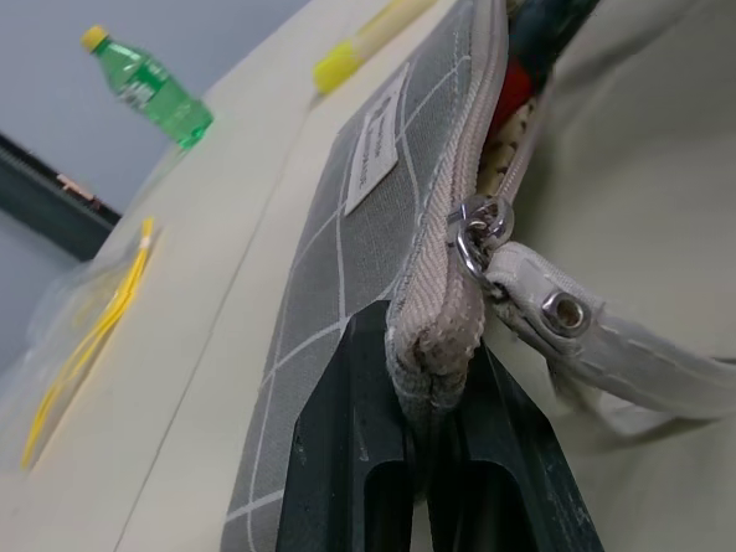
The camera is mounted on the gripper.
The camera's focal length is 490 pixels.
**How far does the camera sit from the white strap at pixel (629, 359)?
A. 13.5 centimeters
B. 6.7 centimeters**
B

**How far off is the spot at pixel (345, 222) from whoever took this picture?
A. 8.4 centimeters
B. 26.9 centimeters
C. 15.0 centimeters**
C

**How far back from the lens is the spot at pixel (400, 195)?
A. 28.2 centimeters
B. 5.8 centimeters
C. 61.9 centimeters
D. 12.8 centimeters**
D

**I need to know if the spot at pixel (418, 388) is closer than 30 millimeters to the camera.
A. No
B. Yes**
A

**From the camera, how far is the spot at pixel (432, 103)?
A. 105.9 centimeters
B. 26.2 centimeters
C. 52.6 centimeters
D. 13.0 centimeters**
D

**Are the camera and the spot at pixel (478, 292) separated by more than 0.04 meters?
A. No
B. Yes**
B

